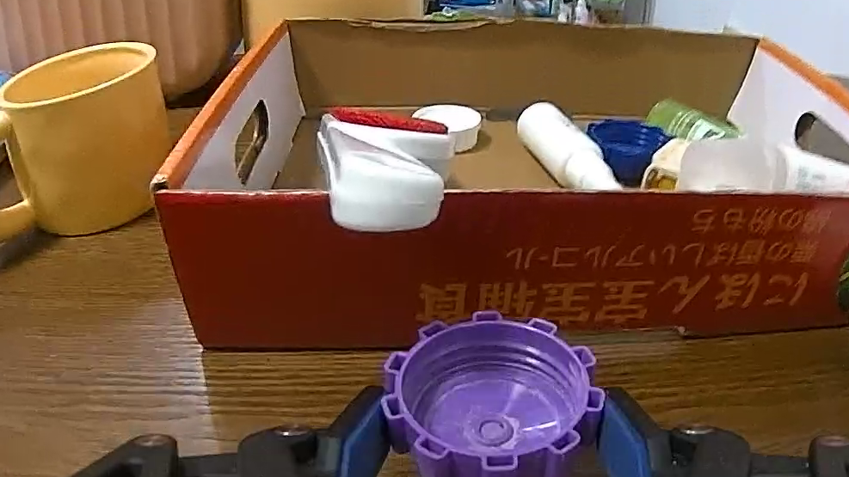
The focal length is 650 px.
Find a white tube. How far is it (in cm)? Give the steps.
Pixel: (569, 151)
Edge pixels: (548, 171), (588, 135)
Apparent size = √((588 − 548)² + (171 − 135)²) = 54 px
Real size ≈ 2.9 cm
Distance from the camera = focal length × real size / apparent size = 650 × 2.9 / 54 = 34.9 cm
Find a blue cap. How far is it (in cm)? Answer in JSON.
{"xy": [624, 144], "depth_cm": 37.2}
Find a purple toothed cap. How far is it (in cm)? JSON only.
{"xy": [494, 421], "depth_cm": 15.5}
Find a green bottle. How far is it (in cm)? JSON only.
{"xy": [685, 119], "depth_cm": 37.1}
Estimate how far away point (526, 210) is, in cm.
20.3
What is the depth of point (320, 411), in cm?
21.1
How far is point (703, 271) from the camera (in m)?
0.23
